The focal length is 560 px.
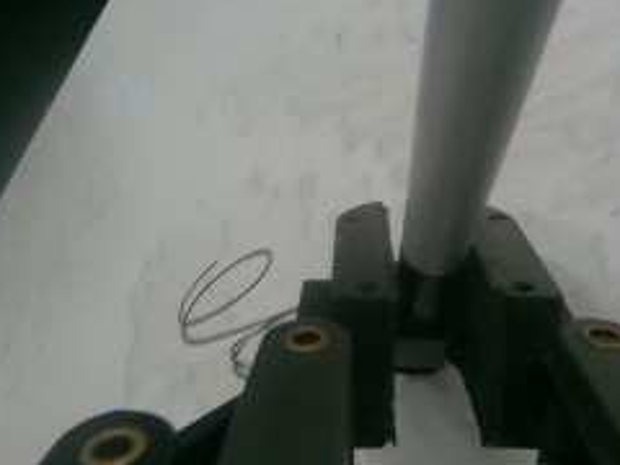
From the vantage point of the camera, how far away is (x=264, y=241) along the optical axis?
0.158 m

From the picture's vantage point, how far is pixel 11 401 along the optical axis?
20.7cm

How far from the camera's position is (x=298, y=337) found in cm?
7.2

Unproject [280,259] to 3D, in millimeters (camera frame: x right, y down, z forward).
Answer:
(-7, 7, 153)

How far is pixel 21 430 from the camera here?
196mm

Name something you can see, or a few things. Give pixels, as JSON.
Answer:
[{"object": "marker", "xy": [476, 76]}]

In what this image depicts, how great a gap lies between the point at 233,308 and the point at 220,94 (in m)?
0.079

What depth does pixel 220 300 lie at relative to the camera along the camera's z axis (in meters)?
0.161

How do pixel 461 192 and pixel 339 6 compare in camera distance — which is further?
pixel 339 6

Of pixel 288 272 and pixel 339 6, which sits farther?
pixel 339 6

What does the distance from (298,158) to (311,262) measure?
0.033m

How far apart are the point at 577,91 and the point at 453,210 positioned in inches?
2.66

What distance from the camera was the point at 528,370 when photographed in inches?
2.83

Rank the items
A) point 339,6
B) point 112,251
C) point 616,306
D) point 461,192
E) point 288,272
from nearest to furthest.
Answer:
1. point 461,192
2. point 616,306
3. point 288,272
4. point 339,6
5. point 112,251

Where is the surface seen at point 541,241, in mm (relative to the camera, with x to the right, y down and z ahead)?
(47, 2, 111)

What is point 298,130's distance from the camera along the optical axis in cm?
16.6

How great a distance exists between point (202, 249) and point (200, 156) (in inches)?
1.37

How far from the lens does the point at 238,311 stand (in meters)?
0.155
